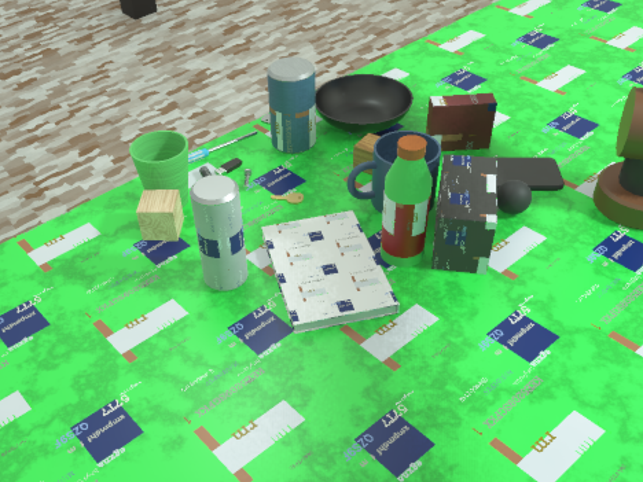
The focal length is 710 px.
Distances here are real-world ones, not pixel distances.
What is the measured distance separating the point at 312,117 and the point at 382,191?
180 mm

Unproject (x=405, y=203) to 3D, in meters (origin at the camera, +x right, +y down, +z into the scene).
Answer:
(0.092, -0.040, 0.798)

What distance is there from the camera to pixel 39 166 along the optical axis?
2709mm

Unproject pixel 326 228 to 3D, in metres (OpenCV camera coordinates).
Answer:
(0.005, -0.015, 0.893)

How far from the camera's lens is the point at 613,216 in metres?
0.912

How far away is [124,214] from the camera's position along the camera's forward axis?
3.094 feet

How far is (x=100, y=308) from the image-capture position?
2.653 ft

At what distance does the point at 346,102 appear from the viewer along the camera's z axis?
44.90 inches

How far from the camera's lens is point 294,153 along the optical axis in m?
1.041

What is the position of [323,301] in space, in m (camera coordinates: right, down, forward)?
(0.002, 0.068, 0.795)

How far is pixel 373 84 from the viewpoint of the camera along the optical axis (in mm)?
1144

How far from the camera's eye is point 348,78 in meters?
1.142

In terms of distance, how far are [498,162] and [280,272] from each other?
0.366 m

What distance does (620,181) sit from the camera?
919mm

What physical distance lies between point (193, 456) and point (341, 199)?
42.6cm
